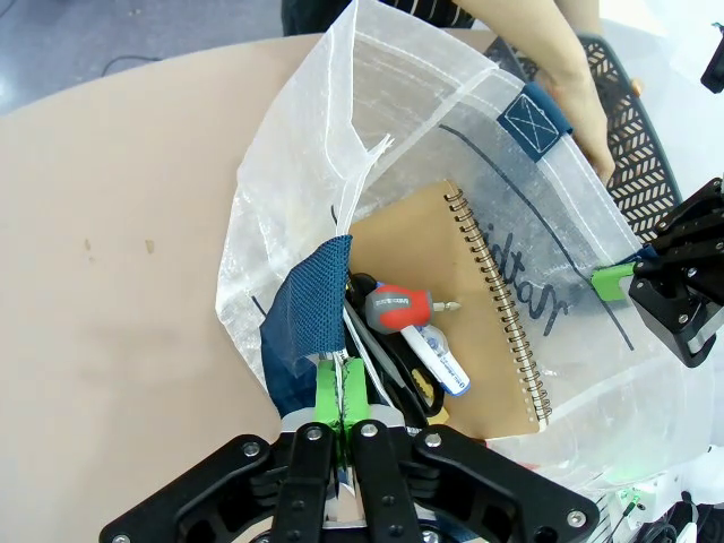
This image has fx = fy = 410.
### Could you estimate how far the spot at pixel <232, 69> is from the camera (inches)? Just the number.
14.1

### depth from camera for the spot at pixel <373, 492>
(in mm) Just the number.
83

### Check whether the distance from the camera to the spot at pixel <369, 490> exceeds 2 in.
yep

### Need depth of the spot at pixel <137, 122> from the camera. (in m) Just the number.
0.322

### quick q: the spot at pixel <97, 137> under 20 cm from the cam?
nope

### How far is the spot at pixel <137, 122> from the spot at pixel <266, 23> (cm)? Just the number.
144.0

